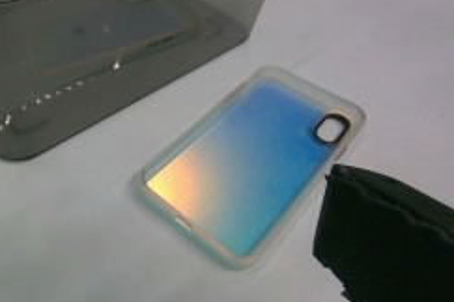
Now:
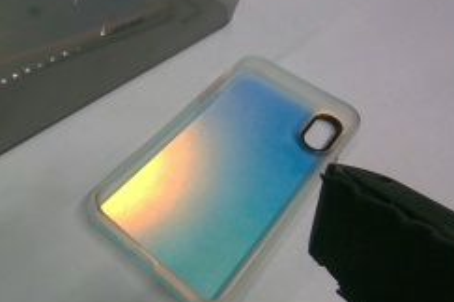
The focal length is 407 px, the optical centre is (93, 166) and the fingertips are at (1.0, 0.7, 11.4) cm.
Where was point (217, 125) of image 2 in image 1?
[240, 122]
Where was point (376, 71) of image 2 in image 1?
[380, 78]
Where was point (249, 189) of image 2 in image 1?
[270, 173]
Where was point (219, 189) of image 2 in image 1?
[244, 173]
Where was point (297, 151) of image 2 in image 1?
[312, 144]
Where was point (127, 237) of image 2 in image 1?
[169, 206]
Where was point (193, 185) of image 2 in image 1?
[221, 169]
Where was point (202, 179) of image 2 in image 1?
[229, 165]
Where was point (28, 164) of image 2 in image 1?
[82, 152]
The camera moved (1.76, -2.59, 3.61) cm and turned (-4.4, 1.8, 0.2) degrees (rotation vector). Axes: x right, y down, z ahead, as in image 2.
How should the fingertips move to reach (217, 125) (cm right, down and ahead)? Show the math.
In image 1: (240, 122)
Lens distortion: small
With the camera's turn undone = (240, 122) rotated by (4.4, -1.8, -0.2) degrees = (227, 90)
Parallax in y = 90 - 125 = -35 px
Pixels from centre = 90 - 166 = -76 px
Depth = (focal length * move down - pixels from centre * move ahead) / parallax = (407 * (-2.59) - (-76) * 3.61) / (-35) = (-1054.13 - (-274.36)) / (-35) = -779.77 / (-35) = 22.3 cm
Right of the camera = (x - centre x) * depth / focal length = (217 - 93) * 22.3 / 407 = 6.8 cm
Down from the camera = (y - centre y) * depth / focal length = (125 - 166) * 22.3 / 407 = -2.2 cm
Offset = (right, down, depth) - fingertips = (6.8, -2.2, 22.3) - (1.0, 0.7, 11.4) = (5.8, -2.9, 10.9) cm
Is that point where the fingertips would close? no
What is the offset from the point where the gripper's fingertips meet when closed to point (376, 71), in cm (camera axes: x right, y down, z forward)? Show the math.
In image 1: (380, 78)
Lens distortion: small
With the camera's turn undone = (380, 78) rotated by (4.4, -1.8, -0.2) degrees = (366, 46)
Parallax in y = 46 - 71 = -25 px
Pixels from centre = 46 - 166 = -120 px
Depth = (focal length * move down - pixels from centre * move ahead) / parallax = (407 * (-2.59) - (-120) * 3.61) / (-25) = (-1054.13 - (-433.2)) / (-25) = -620.93 / (-25) = 24.8 cm
Right of the camera: about 17.5 cm
Down from the camera: about -5.8 cm
Offset = (right, down, depth) - fingertips = (17.5, -5.8, 24.8) - (1.0, 0.7, 11.4) = (16.5, -6.5, 13.4) cm
Is that point where the fingertips would close? no
